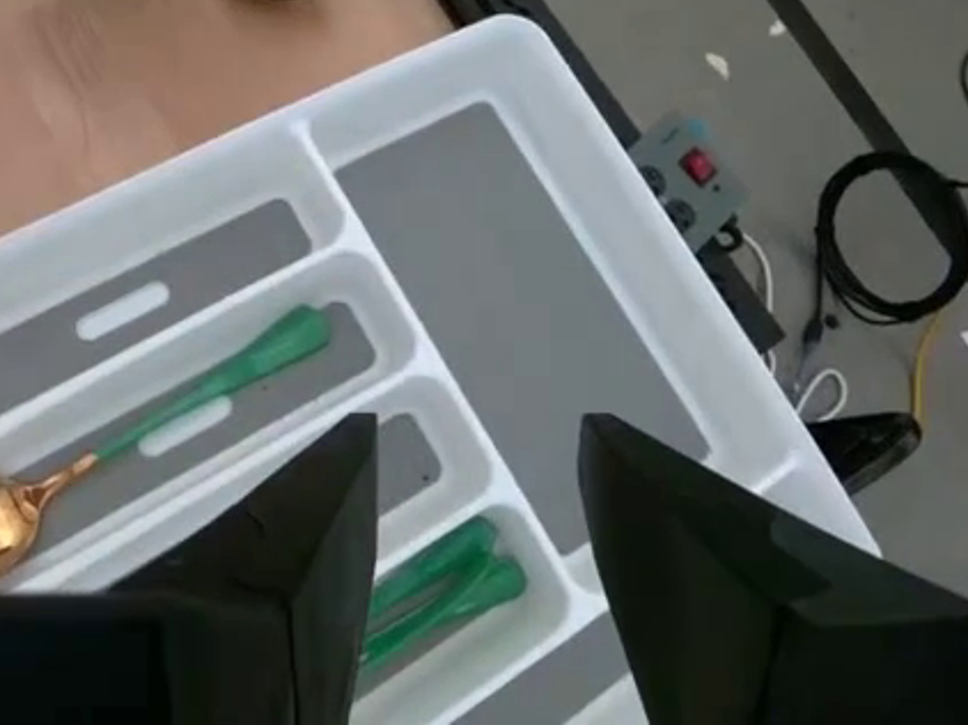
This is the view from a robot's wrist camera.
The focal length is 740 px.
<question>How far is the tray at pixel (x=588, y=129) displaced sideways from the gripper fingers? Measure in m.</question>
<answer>right 0.072</answer>
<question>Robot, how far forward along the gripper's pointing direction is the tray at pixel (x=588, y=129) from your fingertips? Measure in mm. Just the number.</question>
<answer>253</answer>
